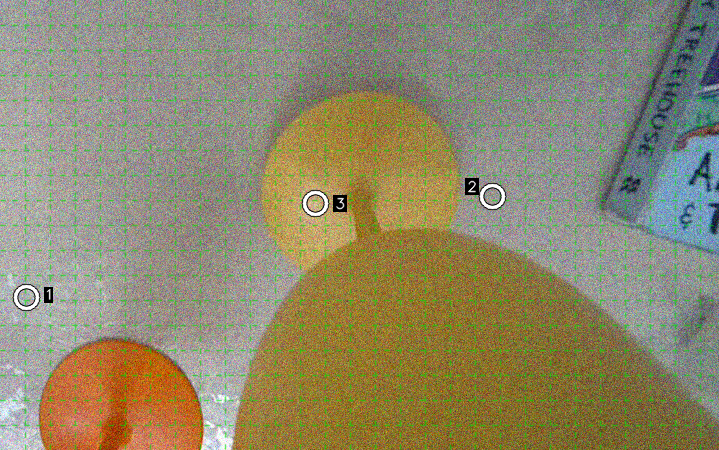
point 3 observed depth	21 cm.
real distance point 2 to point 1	20 cm.
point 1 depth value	21 cm.
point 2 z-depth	24 cm.
